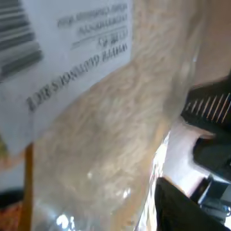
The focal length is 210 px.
Distance of the white barcode label seen at (0,44) relative to the bag seen at (106,128) (cm)? Reply in plain English. roughly 6.8 cm
How far is pixel (69,60) beyond the white barcode label seen at (0,44) as seen from the camera (cm)? Reply in plain English. Pixel (69,60) is farther by 2.1 cm.
distance from camera to the bag seen at (106,128) (cm)? Reply in plain English. Somewhere near 11.3 cm.
Can you tell me whether pixel (47,145) or pixel (114,103) is closer to the camera? Reply in plain English. Pixel (47,145) is nearer the lens.
How far is pixel (86,207) located from pixel (47,145) (cm)? Reply in plain English. Close to 6.1 cm.
